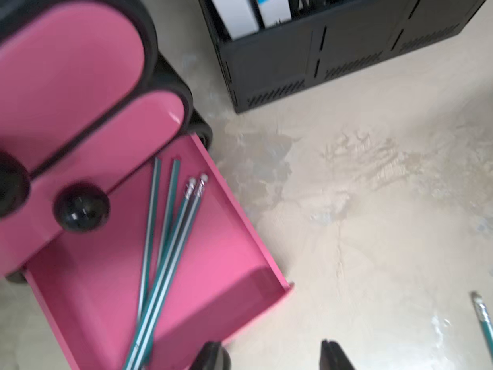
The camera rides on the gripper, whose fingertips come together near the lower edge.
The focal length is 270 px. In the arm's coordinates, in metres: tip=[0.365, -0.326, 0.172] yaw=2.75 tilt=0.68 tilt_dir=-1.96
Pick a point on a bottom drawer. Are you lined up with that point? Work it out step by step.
Bottom drawer: pixel (82, 274)
Going straight down, the gripper lands at: (276, 306)
Gap right in the picture: about -0.171 m
Gap up in the picture: about 0.024 m
Picture right, in the arm's axes = (cos(yaw), sin(yaw)) = (cos(2.75), sin(2.75)) = (-0.924, 0.382)
Picture up, in the arm's axes = (-sin(yaw), cos(yaw)) = (-0.382, -0.924)
Move = gap right * picture right + gap up * picture up = -0.171 * (-0.924, 0.382) + 0.024 * (-0.382, -0.924) = (0.149, -0.087) m
New position = tip + move = (0.365, -0.326) + (0.149, -0.087) = (0.514, -0.413) m
Length of the move = sqrt(0.149^2 + (-0.087)^2) = 0.173 m
Lined up (within 0.02 m)? 0.173 >= 0.02, so no
